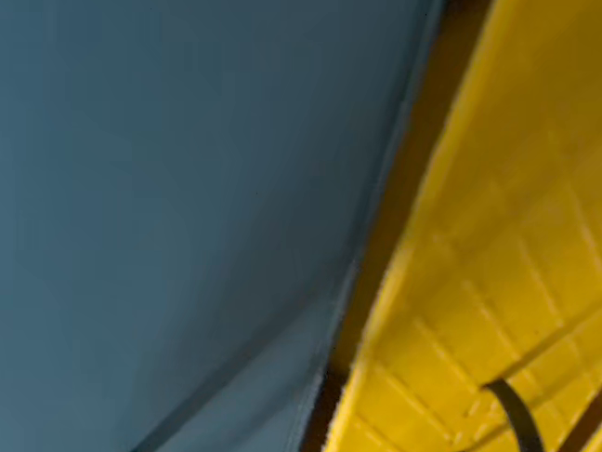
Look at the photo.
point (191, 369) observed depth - 10.1 centimetres.
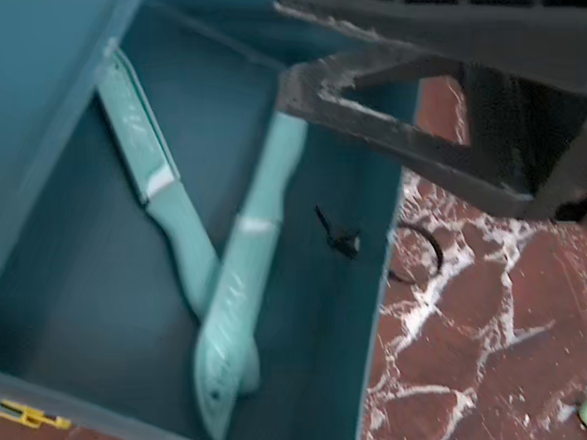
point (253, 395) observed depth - 21.9 centimetres.
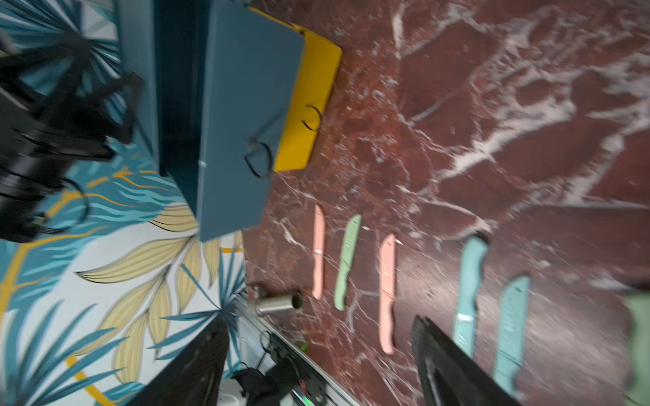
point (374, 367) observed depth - 37.3 centimetres.
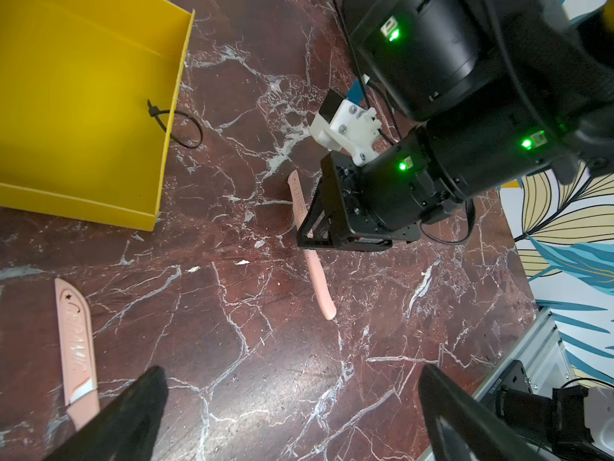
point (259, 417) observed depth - 25.1 centimetres.
